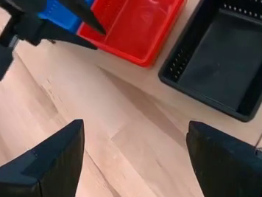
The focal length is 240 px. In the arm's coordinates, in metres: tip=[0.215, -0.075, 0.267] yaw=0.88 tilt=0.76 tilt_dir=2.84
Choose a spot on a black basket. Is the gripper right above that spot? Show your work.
Black basket: at (235, 40)
Going straight down, the gripper lands at: (187, 157)
Error right in the image ≈ 0.082 m
Error up in the image ≈ 0.150 m
Image right, in the arm's axes = (cos(yaw), sin(yaw)) = (cos(0.88), sin(0.88)) = (0.637, 0.771)
Image up, in the arm's axes = (-sin(yaw), cos(yaw)) = (-0.771, 0.637)
Move = error right × image right + error up × image up = 0.082 × (0.637, 0.771) + 0.150 × (-0.771, 0.637) = (-0.063, 0.159) m
New position = tip + move = (0.215, -0.075) + (-0.063, 0.159) = (0.152, 0.084) m
Distance to move = √((-0.063)² + 0.159²) = 0.171 m
Lined up (within 0.02 m)? 0.171 ≥ 0.02, so no
